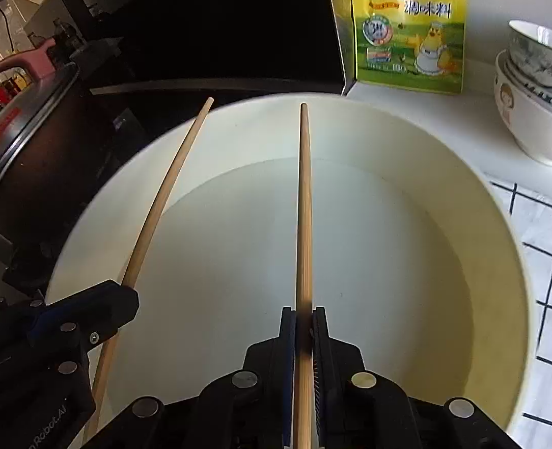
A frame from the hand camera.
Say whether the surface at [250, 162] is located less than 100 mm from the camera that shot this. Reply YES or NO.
NO.

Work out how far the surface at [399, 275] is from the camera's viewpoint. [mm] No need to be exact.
177

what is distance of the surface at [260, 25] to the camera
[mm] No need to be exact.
304

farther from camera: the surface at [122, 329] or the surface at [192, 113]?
surface at [192, 113]

